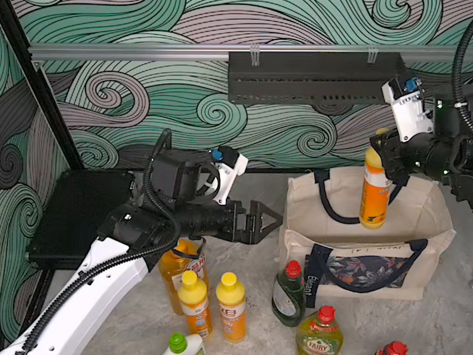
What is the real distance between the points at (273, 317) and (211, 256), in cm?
22.5
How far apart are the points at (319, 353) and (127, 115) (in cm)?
79.0
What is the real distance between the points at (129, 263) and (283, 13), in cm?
69.2
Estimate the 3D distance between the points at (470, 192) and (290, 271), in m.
0.40
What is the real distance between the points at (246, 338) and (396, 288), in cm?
36.6
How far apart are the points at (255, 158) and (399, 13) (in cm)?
54.6
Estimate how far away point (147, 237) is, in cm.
50.3
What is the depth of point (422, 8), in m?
0.91
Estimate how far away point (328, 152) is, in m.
1.24
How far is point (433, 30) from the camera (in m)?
0.95
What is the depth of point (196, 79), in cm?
104.2
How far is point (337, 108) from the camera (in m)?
1.12
